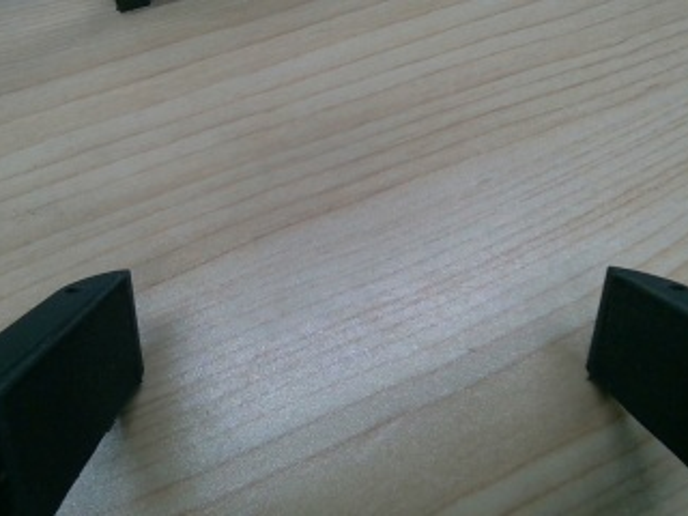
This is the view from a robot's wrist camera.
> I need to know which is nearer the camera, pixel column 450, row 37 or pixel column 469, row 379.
Pixel column 469, row 379
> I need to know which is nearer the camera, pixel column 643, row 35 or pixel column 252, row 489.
Pixel column 252, row 489
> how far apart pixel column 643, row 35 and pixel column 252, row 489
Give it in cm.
14 cm
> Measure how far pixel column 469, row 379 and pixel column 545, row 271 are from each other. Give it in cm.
3 cm
